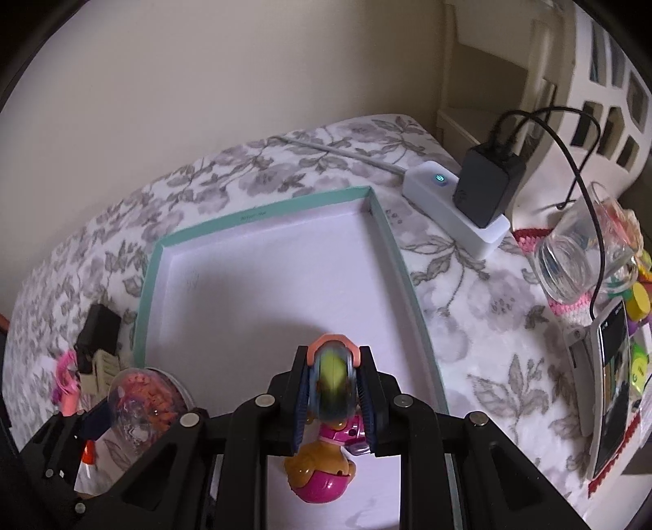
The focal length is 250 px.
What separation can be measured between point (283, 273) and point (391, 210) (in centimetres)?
12.4

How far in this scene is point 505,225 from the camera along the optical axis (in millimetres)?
186

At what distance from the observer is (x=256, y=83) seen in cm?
28.4

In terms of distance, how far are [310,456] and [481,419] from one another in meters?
0.092

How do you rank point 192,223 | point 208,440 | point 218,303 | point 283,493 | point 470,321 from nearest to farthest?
point 208,440 → point 283,493 → point 470,321 → point 218,303 → point 192,223

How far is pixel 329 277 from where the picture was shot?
0.206 meters

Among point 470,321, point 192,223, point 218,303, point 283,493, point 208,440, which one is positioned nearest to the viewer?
point 208,440

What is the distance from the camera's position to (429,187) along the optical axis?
0.704 ft

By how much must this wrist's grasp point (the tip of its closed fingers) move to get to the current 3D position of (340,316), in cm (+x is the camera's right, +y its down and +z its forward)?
(0.7, -1.5, 6.0)

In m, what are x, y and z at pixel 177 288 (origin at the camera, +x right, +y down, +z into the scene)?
(-0.153, 0.001, 0.219)

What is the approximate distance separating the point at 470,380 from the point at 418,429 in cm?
12.4

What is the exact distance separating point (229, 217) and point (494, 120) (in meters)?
0.559

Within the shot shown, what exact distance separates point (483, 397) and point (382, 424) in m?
0.130

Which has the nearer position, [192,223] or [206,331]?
[206,331]

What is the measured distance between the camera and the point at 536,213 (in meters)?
0.219

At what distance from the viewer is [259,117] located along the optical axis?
333 millimetres

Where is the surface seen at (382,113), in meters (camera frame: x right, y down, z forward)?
(0.093, -0.313, 0.368)

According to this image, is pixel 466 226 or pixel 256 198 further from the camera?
pixel 256 198

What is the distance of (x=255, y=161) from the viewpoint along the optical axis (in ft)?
1.019

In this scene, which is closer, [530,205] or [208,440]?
[208,440]

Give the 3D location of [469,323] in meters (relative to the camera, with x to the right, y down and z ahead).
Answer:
(0.111, 0.029, 0.176)

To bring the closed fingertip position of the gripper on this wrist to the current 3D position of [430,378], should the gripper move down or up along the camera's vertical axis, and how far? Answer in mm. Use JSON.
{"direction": "down", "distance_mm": 23}

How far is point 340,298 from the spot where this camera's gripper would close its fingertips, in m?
0.073

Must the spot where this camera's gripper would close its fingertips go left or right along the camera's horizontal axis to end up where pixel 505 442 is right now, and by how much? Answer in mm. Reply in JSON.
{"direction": "right", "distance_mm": 51}

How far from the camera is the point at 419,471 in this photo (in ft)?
0.155

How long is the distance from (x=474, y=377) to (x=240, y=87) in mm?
471

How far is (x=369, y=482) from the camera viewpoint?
128 mm
